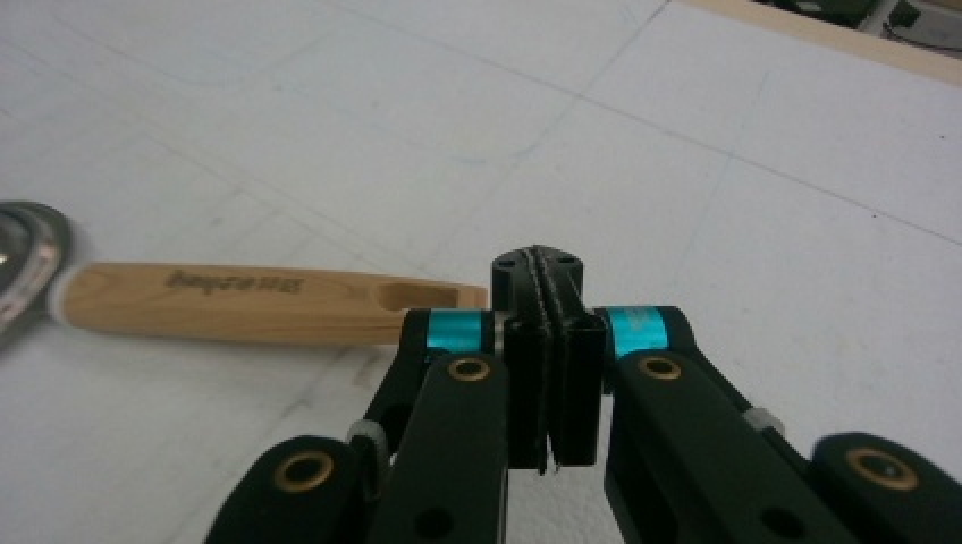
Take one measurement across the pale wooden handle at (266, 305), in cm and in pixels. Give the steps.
Actual size ~ 2.1 cm
Edge pixels: (265, 340), (269, 267)
Size in the image = sqrt((269 - 265)**2 + (340 - 267)**2) = 73 px
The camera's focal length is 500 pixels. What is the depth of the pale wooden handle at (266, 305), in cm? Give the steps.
Depth = focal length * actual size / size in the image = 500 * 2.1 / 73 = 14.4 cm
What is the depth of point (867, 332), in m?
0.159
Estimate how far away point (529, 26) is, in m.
0.271
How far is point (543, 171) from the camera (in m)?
0.199
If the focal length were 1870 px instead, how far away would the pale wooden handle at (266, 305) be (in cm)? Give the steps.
Depth = focal length * actual size / size in the image = 1870 * 2.1 / 73 = 53.8 cm
